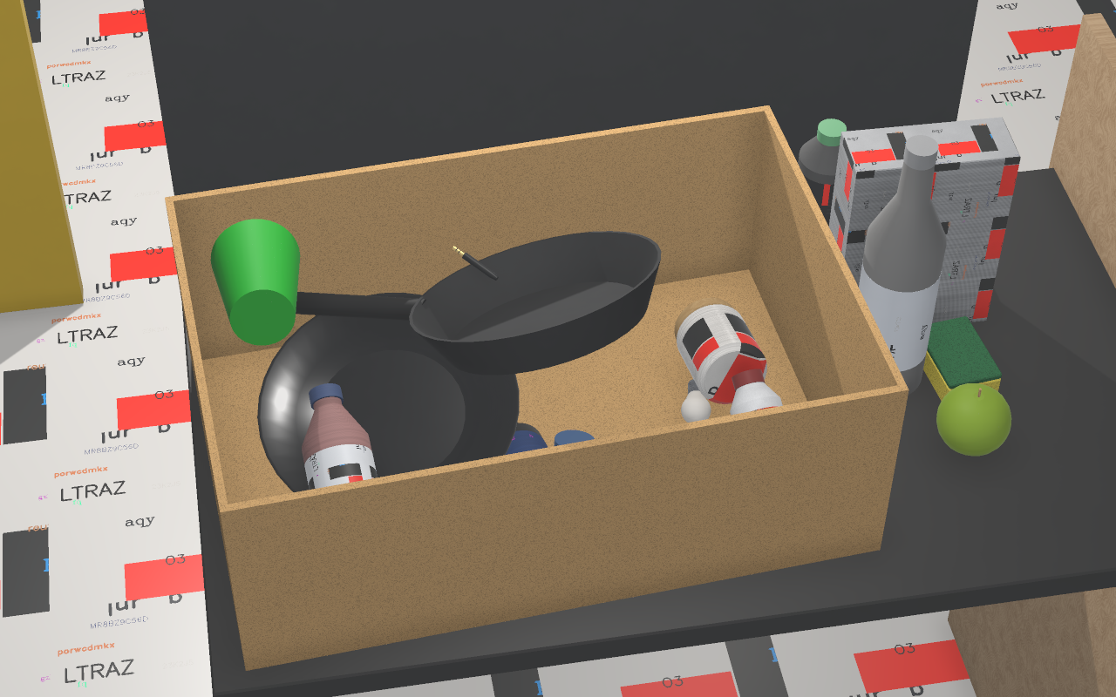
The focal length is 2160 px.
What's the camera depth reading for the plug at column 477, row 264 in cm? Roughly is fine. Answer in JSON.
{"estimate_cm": 207}

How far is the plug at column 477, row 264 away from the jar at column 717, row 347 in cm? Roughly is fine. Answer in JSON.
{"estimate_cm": 25}

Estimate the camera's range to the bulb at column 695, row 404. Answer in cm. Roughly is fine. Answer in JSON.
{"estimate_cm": 212}

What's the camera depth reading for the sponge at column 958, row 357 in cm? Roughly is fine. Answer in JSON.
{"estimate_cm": 216}

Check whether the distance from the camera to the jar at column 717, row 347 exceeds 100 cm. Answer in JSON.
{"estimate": true}

